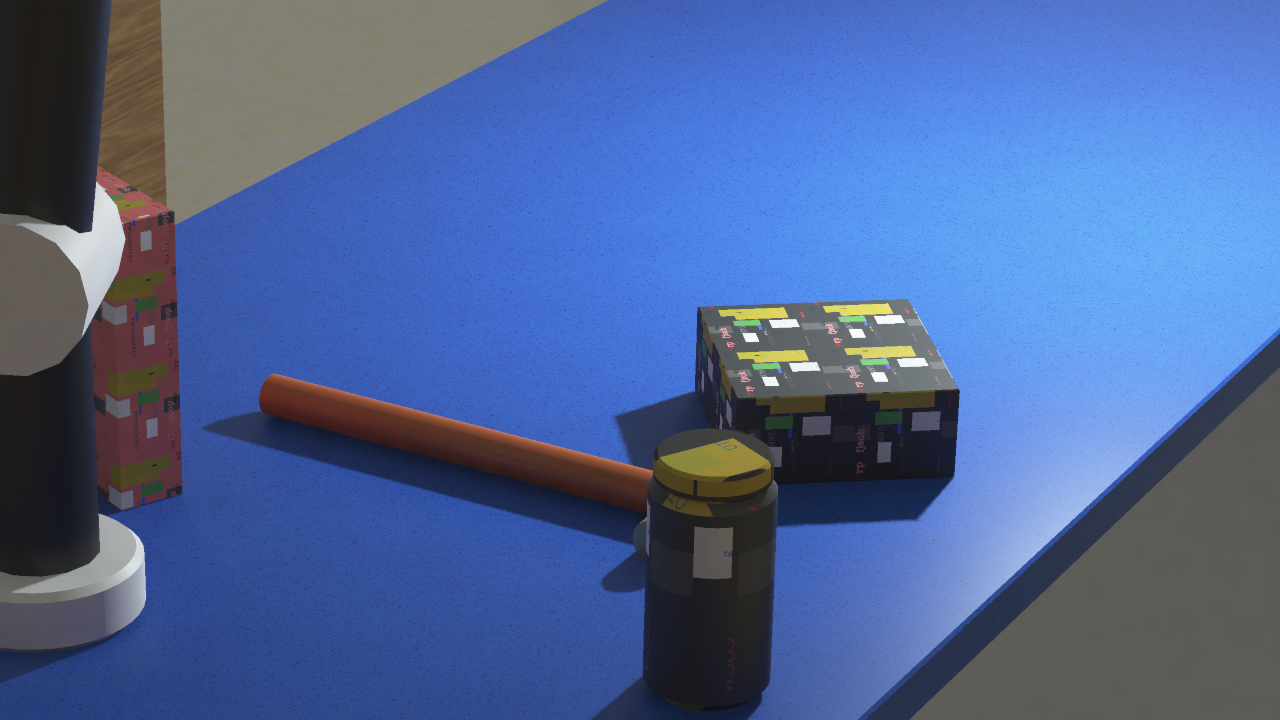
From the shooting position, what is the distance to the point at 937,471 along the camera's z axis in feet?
7.082

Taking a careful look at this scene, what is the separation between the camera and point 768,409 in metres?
2.126

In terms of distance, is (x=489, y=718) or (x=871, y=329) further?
(x=871, y=329)

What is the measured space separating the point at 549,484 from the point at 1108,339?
1.404 ft

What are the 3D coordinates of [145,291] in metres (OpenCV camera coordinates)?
(-0.274, -0.038, 2.053)

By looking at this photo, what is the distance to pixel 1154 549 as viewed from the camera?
347.4cm

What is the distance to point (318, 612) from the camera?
1989mm

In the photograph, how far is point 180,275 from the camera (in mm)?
2416

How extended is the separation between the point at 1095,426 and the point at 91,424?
0.634 meters

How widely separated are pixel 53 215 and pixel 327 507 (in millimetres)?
311

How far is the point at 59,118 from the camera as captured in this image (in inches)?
72.56

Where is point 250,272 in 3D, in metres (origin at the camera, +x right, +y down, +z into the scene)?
(-0.255, -0.057, 2.423)

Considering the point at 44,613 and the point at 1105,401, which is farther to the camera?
the point at 1105,401

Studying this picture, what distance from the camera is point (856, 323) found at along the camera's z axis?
2.225 metres

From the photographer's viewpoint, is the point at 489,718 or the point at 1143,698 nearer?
the point at 489,718

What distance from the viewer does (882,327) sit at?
87.41 inches
